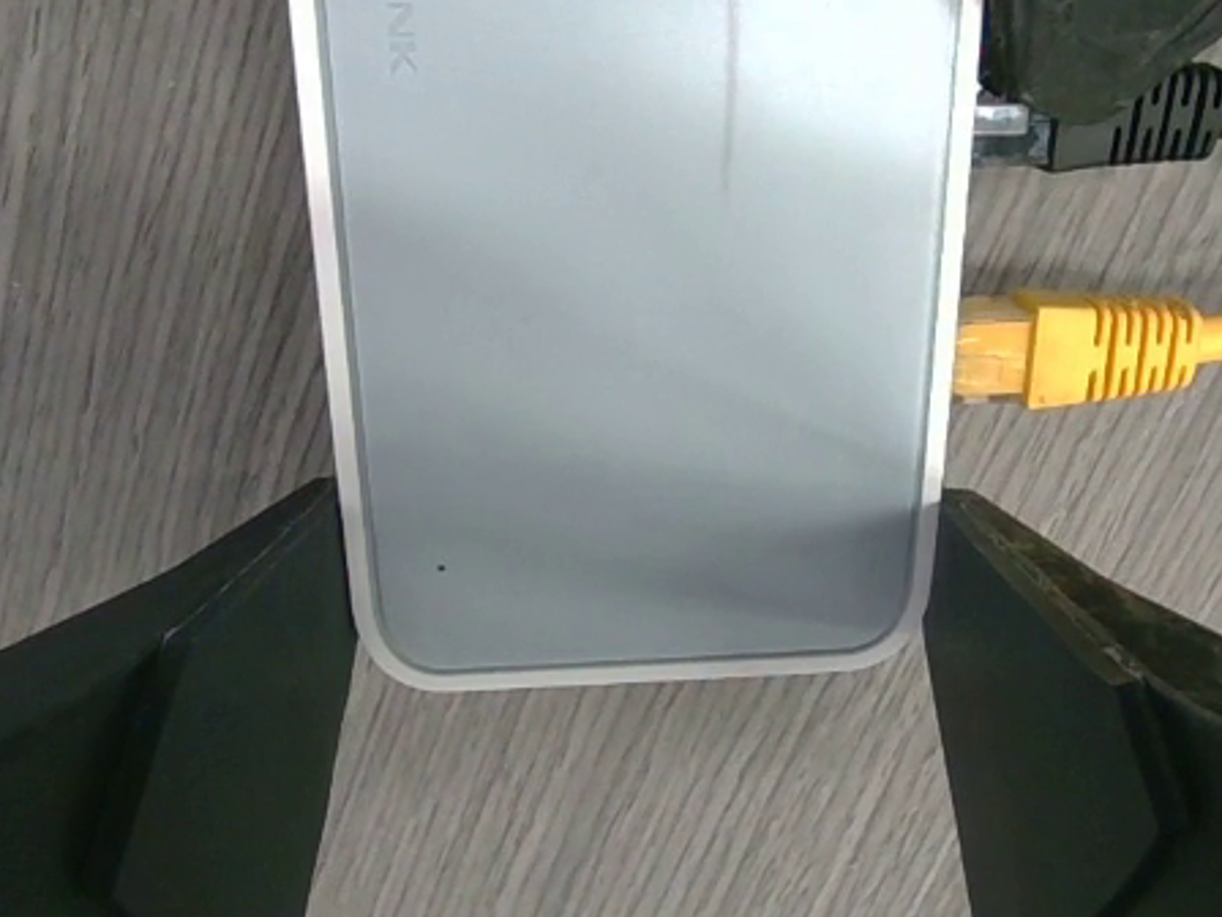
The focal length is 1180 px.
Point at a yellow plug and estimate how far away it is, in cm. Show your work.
Location: (1054, 347)
Edge pixels: (1073, 401), (1078, 295)
Apparent size = √((1078 − 1073)² + (401 − 295)²) = 106 px
Real size ≈ 1.3 cm
Depth = focal length × real size ÷ apparent size = 1180 × 1.3 ÷ 106 = 14.5 cm
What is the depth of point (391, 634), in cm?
13.8
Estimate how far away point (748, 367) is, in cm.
13.0
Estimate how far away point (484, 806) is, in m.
0.18
